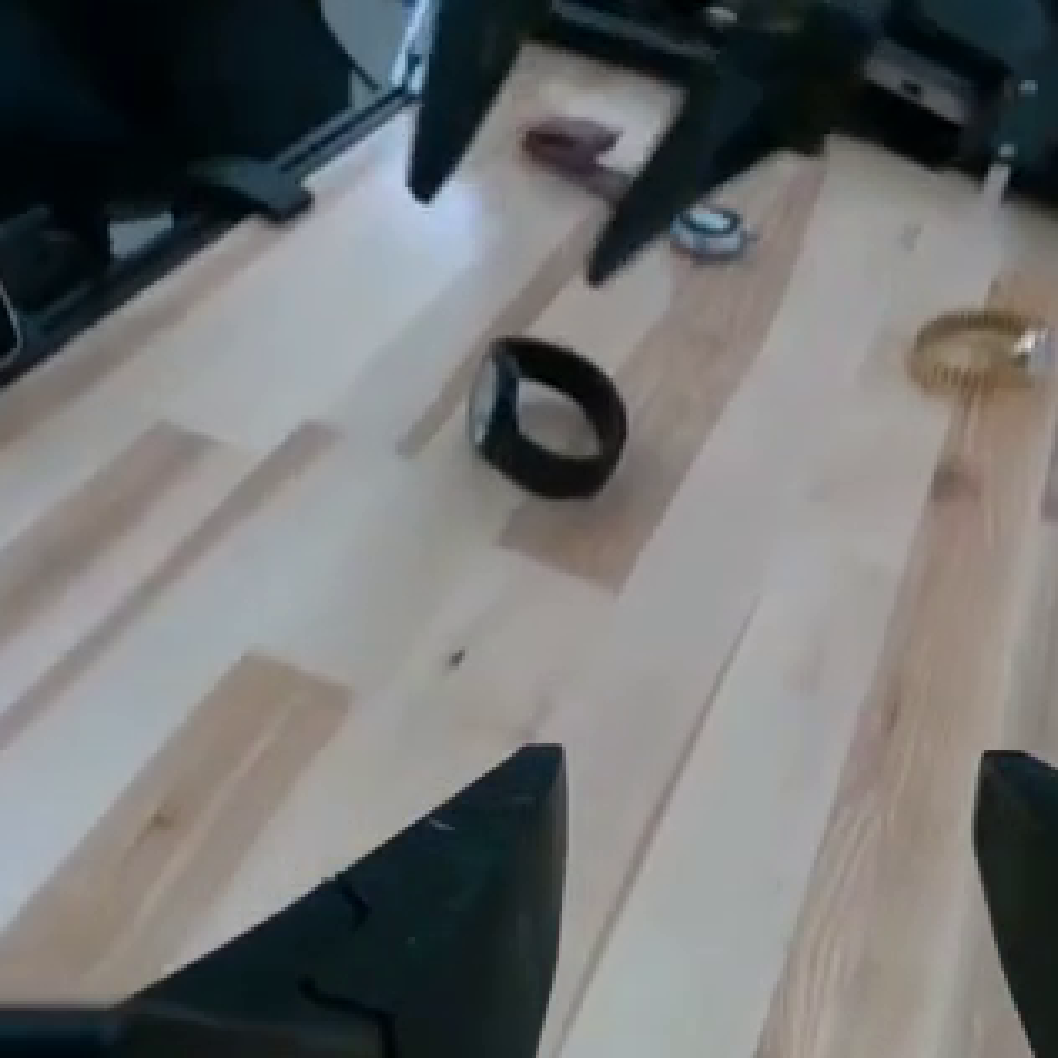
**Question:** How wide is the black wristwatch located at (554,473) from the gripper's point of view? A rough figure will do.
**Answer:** 57 mm.

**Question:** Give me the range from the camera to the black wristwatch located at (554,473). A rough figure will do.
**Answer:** 377 mm.

